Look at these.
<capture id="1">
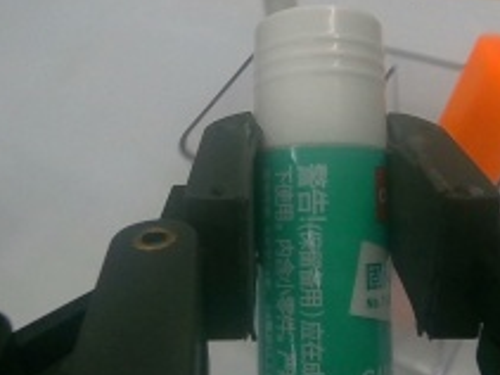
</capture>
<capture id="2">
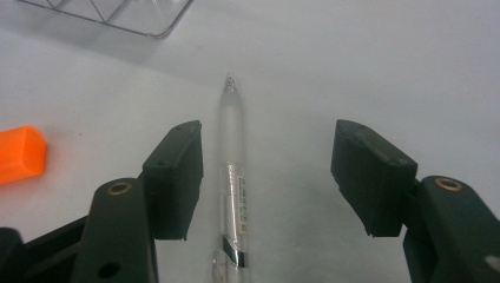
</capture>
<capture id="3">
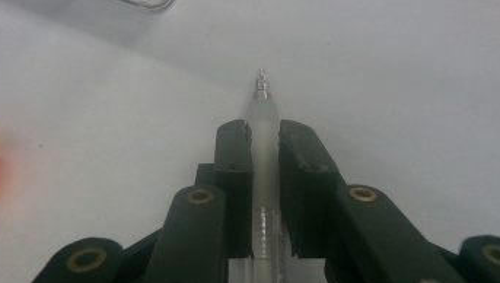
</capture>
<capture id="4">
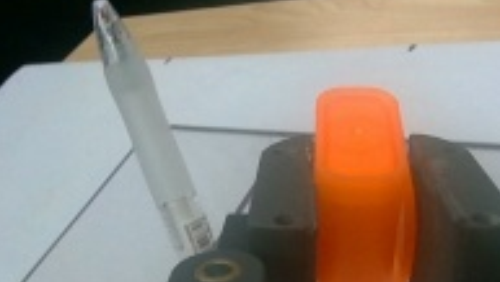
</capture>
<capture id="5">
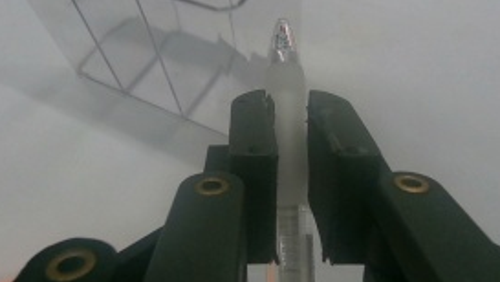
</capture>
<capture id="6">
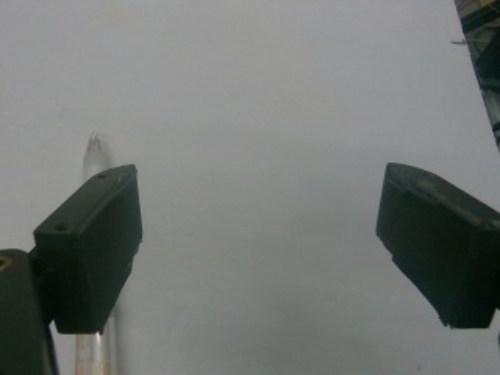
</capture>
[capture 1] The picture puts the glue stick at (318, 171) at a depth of 0.09 m.
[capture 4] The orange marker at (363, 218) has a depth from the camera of 0.09 m.
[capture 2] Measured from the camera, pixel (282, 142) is 0.13 m away.
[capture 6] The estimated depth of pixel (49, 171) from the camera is 0.17 m.
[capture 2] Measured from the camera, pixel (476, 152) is 0.13 m away.
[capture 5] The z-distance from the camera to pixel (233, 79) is 0.16 m.
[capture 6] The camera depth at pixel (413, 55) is 0.24 m.
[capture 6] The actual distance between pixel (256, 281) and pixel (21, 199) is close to 0.12 m.
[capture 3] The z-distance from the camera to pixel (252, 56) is 0.13 m.
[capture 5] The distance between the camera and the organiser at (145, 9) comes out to 0.15 m.
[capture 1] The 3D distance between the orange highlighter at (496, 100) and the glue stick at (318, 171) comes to 0.06 m.
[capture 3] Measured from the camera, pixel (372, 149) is 0.12 m away.
